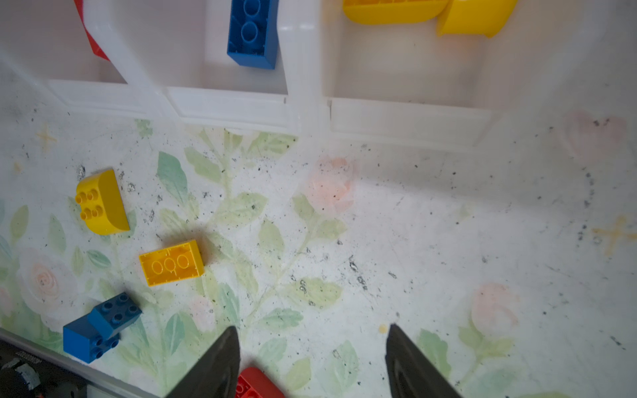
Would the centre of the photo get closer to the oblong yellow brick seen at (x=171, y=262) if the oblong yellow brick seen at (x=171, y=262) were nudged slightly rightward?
yes

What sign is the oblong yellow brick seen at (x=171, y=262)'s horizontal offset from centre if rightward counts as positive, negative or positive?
negative

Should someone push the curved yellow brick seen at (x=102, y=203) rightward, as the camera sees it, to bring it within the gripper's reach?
yes

